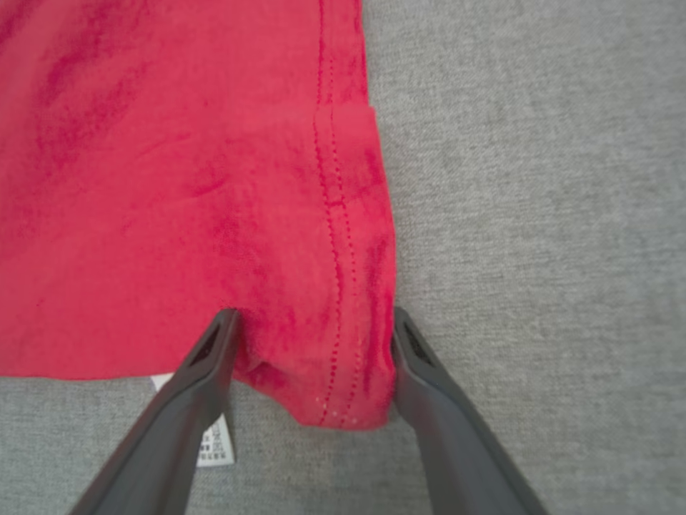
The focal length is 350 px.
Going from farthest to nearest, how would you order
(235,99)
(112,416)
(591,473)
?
(235,99) → (112,416) → (591,473)

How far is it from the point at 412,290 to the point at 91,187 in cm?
12.3

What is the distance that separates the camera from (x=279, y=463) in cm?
8.9

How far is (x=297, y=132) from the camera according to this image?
0.356 ft

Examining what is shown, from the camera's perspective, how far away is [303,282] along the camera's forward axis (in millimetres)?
95

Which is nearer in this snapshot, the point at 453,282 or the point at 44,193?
the point at 453,282

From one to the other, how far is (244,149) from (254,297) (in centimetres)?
4.8

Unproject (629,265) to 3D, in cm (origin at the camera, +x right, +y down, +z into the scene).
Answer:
(7.0, 0.2, 9.2)

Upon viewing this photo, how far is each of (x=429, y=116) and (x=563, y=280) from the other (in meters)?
0.060

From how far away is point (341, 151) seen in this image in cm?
10.6

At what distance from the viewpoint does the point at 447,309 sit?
0.309 feet

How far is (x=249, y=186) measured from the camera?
10.8 cm

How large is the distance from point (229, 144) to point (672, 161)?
0.124 metres

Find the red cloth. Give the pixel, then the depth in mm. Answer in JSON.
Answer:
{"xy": [133, 214], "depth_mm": 118}

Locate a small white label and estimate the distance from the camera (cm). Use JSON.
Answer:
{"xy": [215, 443], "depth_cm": 9.2}

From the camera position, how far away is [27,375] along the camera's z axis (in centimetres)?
10.9

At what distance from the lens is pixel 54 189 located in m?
0.126

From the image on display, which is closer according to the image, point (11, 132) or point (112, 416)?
point (112, 416)

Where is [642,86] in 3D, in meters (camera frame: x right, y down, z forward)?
(0.082, -0.047, 0.106)
